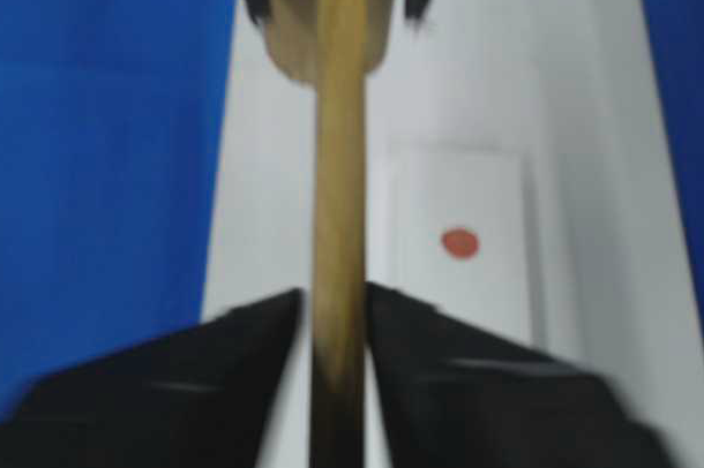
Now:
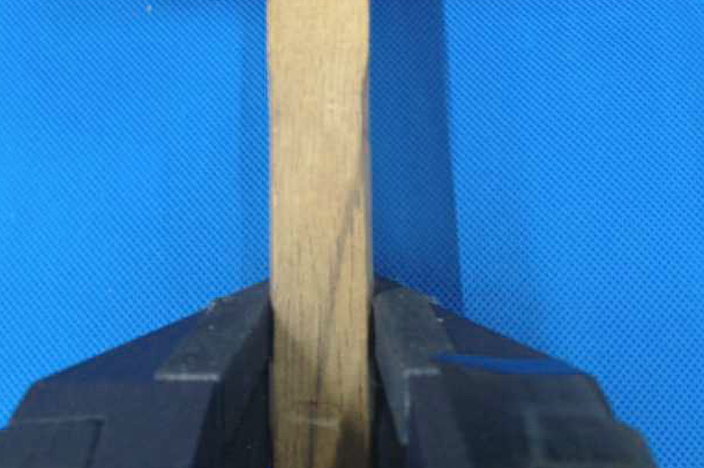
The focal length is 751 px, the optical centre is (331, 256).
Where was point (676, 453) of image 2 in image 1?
out of view
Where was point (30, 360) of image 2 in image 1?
out of view
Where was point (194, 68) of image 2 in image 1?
out of view
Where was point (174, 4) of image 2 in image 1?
out of view
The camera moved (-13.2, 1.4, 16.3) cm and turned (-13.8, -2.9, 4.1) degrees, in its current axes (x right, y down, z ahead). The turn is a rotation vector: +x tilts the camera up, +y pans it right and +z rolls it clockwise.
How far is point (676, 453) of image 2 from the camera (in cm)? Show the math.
Match in image 1: out of view, so can't triangulate
Depth by eye: about 14.5 cm
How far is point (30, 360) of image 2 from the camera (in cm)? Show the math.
Match in image 1: out of view, so can't triangulate
Depth by eye: about 15.0 cm
